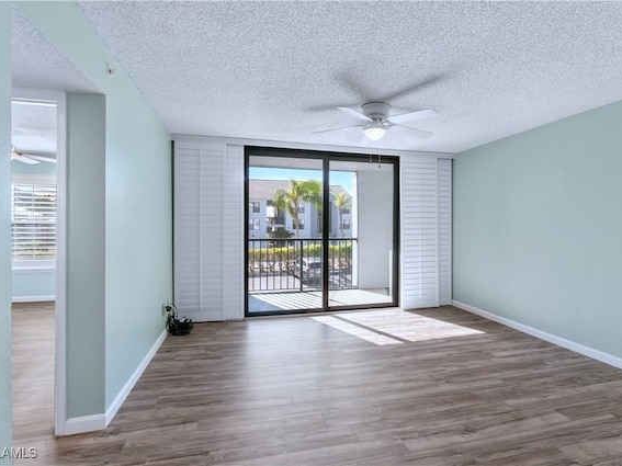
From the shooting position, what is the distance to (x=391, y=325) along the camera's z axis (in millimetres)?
4104

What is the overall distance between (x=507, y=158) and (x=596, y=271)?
169 cm

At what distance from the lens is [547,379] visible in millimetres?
2629

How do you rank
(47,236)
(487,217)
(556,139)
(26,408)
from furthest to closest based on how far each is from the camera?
(47,236) → (487,217) → (556,139) → (26,408)

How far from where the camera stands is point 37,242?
5.32 m

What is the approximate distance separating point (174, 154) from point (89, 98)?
6.95 ft

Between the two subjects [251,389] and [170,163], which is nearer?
[251,389]

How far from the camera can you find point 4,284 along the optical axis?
3.63 ft

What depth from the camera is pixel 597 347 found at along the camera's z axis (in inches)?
119

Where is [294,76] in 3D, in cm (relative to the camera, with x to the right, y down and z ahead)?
(-13, -121, 239)

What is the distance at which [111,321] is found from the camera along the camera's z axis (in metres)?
2.06

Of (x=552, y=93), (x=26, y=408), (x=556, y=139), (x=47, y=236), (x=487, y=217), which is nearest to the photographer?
(x=26, y=408)

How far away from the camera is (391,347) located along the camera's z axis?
3.35 metres

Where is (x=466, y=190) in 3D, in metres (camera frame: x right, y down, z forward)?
(2.38, -0.65, 4.73)

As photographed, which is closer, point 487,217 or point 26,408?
point 26,408

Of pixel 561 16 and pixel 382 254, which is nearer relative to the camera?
pixel 561 16

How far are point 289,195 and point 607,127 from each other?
3.90 m

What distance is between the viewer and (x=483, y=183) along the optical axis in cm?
441

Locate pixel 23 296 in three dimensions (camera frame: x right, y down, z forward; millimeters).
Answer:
(-4770, 1056, 5183)

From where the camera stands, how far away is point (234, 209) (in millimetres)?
4193

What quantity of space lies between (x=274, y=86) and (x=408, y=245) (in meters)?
3.22

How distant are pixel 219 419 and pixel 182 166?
3071mm

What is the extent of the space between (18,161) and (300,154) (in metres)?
4.77
